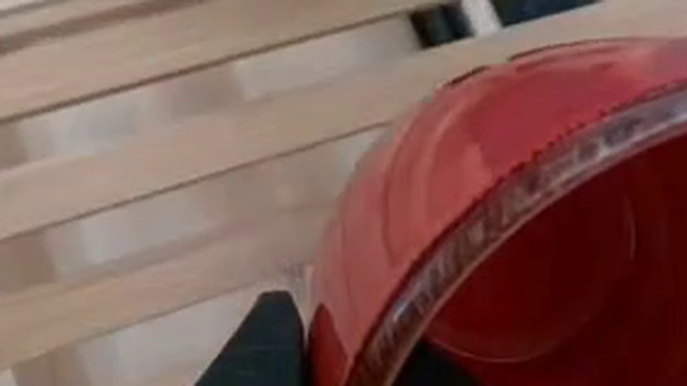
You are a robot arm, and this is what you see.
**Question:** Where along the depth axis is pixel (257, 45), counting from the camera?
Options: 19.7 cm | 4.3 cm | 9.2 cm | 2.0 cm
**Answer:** 19.7 cm

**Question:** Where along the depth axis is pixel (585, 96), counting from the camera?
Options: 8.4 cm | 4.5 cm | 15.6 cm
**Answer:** 8.4 cm

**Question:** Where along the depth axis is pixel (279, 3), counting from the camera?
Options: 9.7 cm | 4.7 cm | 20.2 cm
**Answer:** 20.2 cm

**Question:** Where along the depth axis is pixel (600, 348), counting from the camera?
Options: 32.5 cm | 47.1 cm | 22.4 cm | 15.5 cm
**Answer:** 15.5 cm

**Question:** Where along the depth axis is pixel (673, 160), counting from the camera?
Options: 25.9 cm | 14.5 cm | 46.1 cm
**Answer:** 14.5 cm

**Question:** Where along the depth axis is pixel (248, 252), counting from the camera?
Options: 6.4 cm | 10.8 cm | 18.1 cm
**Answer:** 18.1 cm

